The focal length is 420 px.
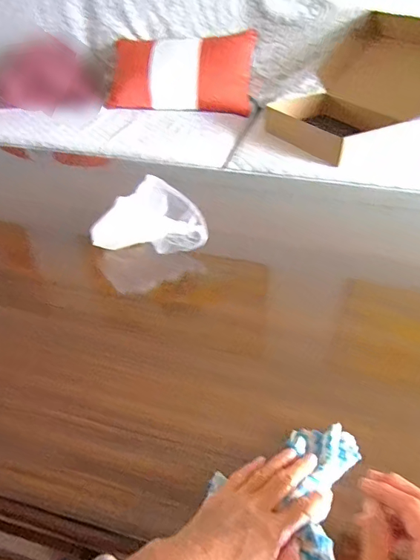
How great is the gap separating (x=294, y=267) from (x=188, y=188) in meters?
0.28

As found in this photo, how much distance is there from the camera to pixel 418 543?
0.30 meters

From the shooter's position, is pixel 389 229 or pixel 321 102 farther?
pixel 321 102

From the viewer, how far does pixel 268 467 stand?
0.40 metres

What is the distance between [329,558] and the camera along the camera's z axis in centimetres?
35.9

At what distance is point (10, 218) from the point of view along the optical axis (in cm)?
141.0

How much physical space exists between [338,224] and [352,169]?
0.41 meters

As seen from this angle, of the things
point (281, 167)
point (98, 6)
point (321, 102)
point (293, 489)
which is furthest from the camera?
point (98, 6)

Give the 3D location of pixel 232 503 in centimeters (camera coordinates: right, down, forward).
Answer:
(1.9, 19.1, 36.1)

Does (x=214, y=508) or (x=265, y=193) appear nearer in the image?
(x=214, y=508)

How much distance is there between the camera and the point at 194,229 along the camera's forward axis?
2.311 feet

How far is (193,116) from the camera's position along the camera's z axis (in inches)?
61.82

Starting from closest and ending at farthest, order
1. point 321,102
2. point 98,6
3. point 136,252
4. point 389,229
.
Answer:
1. point 136,252
2. point 389,229
3. point 321,102
4. point 98,6

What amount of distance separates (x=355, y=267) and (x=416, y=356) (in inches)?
8.15

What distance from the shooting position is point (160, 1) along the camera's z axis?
1620mm

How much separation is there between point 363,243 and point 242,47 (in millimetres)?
1033

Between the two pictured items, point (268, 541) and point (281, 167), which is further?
point (281, 167)

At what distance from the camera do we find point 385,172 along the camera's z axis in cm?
119.5

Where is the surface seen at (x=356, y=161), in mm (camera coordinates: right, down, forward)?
(419, -339, 1206)

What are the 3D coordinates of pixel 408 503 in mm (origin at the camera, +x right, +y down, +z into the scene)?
(148, 166, 314)

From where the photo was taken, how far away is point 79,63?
1658 millimetres

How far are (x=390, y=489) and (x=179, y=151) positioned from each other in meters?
1.17

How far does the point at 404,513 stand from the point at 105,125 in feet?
4.74
